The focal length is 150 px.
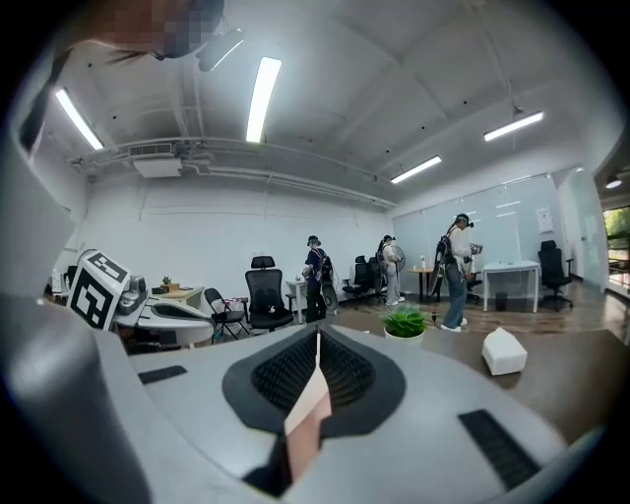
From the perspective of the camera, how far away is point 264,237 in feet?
9.608

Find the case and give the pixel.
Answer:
(311, 409)

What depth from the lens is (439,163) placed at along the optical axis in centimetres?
292.6

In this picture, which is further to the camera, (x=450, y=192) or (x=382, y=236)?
(x=382, y=236)

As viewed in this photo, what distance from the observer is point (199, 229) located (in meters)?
2.379

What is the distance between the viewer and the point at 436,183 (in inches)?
122.10

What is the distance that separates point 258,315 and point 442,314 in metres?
2.986

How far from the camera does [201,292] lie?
224.8cm

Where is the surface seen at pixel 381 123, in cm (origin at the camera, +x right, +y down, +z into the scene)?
(129.6, -262.3, 233.3)

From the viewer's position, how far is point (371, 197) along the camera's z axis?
3690 mm

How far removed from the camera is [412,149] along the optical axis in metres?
2.613

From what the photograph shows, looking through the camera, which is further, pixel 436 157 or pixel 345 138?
pixel 345 138

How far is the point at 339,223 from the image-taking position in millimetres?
3828

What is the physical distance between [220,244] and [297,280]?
5.376 ft

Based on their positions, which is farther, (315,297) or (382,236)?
(382,236)

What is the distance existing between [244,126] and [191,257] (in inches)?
104.88

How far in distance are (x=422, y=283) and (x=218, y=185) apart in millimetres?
5069

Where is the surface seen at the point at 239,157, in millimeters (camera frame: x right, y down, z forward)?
(-1710, -2083, 2711)
